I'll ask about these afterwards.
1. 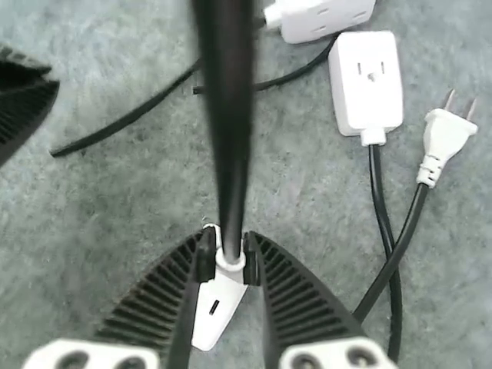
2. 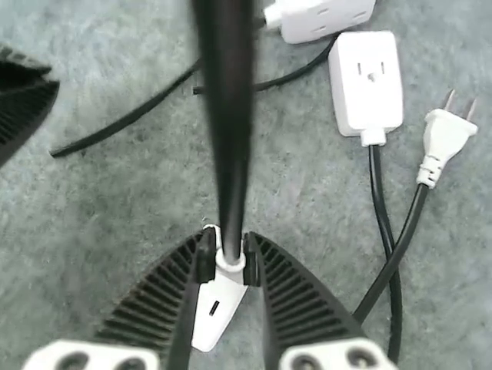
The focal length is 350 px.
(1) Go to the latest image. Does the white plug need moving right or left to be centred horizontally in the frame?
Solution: left
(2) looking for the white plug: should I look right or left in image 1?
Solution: right
